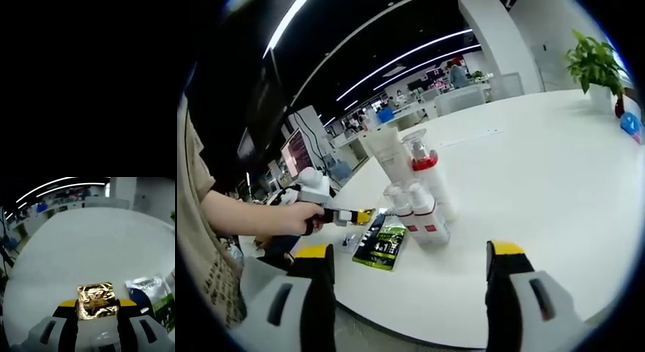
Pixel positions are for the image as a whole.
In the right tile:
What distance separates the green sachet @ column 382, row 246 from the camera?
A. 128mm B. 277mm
B
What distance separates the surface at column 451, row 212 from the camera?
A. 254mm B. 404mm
A
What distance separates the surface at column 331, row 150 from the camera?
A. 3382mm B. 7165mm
A
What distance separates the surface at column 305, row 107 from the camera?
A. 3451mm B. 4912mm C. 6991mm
A
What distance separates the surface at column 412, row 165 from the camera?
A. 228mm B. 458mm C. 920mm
A
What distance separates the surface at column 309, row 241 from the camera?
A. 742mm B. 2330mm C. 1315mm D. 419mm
D
